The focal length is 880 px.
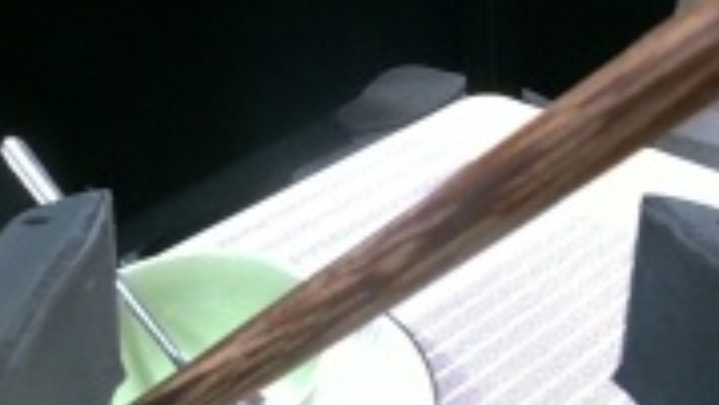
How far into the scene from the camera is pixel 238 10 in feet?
4.977

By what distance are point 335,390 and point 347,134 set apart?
1424mm

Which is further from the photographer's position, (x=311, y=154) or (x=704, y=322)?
(x=311, y=154)

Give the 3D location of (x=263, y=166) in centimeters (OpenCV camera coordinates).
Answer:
(-18.8, -6.9, 167.0)

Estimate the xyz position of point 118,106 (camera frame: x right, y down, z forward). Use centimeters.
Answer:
(-40.0, -15.9, 141.6)

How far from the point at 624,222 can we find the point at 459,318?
4.51 inches

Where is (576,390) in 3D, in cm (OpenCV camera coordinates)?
(9.2, 8.1, 38.2)

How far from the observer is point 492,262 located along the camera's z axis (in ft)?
1.518

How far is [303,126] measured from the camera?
1725 mm

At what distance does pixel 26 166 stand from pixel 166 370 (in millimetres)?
109

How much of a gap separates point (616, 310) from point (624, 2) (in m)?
1.104

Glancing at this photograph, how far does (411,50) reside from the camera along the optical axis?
6.038ft

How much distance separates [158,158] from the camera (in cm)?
151.0

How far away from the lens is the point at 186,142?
5.055 ft

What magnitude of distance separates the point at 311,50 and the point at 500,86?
367 millimetres

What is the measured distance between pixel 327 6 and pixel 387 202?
3.923 feet

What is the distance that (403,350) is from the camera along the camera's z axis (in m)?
0.371

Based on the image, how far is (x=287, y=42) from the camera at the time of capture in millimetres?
1622

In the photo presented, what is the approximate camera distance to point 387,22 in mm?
1788
